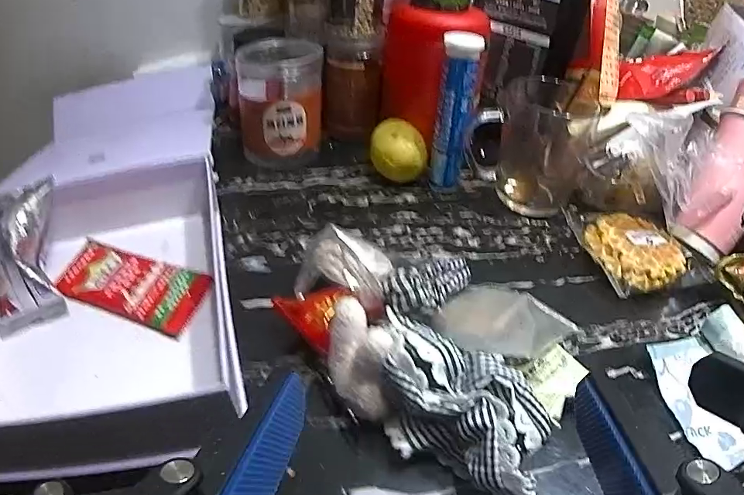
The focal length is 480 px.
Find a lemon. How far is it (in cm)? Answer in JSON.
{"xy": [399, 154], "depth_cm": 41.9}
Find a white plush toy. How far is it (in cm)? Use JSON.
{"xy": [361, 349], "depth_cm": 23.4}
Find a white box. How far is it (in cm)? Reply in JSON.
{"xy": [90, 391], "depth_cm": 23.2}
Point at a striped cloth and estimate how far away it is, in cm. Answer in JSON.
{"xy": [468, 409], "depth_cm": 21.9}
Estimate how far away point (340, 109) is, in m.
0.471
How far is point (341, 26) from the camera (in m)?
0.416
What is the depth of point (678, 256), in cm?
37.7
